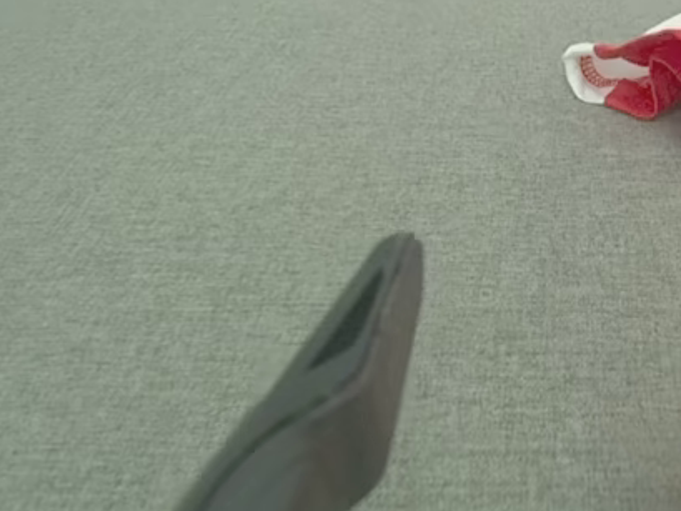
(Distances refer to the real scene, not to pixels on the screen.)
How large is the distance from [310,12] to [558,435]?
0.255 m

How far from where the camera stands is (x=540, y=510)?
0.171 m

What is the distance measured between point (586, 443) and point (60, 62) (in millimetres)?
272

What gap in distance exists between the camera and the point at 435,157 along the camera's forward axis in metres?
0.266

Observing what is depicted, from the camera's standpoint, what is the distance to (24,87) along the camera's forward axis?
34.6 cm

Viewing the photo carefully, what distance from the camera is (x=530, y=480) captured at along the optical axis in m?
0.176

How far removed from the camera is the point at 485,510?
0.174 m

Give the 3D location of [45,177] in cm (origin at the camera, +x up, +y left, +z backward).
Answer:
(2.5, 9.0, -29.0)

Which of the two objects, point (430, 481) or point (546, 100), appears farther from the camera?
point (546, 100)

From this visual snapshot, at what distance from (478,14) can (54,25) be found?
187mm

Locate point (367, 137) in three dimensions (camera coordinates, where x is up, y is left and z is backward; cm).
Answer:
(4.0, -1.0, -28.1)

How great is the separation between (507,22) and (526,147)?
11.2 cm

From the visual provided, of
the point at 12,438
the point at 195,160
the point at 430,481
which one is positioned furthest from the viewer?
the point at 195,160

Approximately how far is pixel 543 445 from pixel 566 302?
0.044 meters

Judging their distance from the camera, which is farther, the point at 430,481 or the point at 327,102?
the point at 327,102

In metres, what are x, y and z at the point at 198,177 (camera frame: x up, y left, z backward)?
(0.025, 0.042, -0.277)

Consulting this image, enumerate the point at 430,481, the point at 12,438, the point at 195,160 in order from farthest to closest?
the point at 195,160
the point at 12,438
the point at 430,481

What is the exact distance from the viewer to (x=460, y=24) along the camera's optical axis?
1.167ft

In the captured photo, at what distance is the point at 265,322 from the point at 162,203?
0.215ft

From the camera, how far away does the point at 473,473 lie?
18.0 cm

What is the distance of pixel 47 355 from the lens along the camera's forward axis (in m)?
0.229

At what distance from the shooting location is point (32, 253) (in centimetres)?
26.0

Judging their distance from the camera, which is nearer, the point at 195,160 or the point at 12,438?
the point at 12,438
